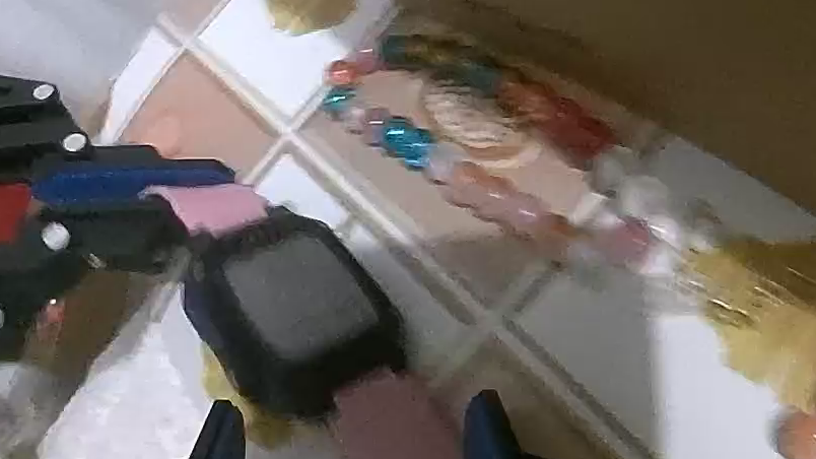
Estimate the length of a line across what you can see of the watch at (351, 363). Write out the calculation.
True size: about 3.6 cm
Edges: (280, 415), (403, 327)
Apparent size = sqrt((403 - 280)^2 + (415 - 327)^2) = 151 px
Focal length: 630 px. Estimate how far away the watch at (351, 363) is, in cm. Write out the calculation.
Depth = focal length * true size / apparent size = 630 * 3.6 / 151 = 15.0 cm
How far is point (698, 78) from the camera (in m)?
0.104
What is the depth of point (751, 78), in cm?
8.8
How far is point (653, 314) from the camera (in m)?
0.127
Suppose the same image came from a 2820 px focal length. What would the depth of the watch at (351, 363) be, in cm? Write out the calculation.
Depth = focal length * true size / apparent size = 2820 * 3.6 / 151 = 67.2 cm
